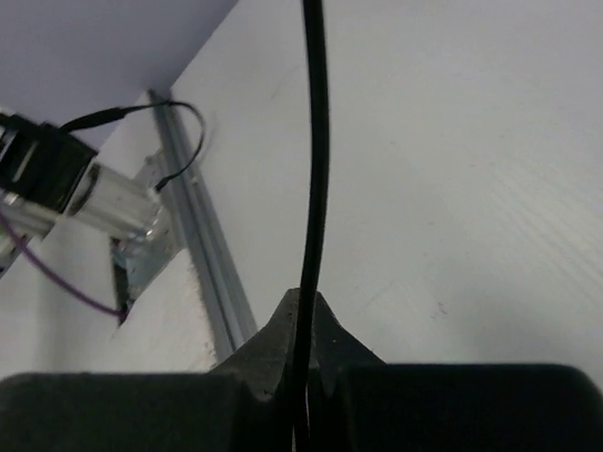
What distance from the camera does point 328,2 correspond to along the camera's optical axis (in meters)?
0.459

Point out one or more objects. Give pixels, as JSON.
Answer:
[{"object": "cable", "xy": [317, 131]}]

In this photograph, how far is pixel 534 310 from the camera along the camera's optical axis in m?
0.204

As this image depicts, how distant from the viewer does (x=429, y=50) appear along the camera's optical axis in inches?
12.89

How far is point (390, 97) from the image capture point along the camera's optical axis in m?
0.333

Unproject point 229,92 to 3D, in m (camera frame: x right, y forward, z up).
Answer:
(-0.086, 0.523, 0.159)

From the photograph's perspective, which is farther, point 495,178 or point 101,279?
point 101,279

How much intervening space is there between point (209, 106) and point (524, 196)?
413 mm

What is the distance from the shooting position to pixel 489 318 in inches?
8.51

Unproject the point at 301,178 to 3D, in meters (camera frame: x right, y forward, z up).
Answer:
(0.000, 0.363, 0.039)

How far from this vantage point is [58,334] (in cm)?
55.2

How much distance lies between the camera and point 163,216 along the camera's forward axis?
0.474 meters

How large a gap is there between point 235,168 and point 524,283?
0.301 m

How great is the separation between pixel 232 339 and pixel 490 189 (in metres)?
0.211

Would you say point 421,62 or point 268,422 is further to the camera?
point 421,62

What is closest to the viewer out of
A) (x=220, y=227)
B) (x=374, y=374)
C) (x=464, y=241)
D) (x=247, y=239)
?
(x=374, y=374)

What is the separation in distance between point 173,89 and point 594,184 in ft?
1.924

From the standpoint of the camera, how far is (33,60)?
24.73 inches
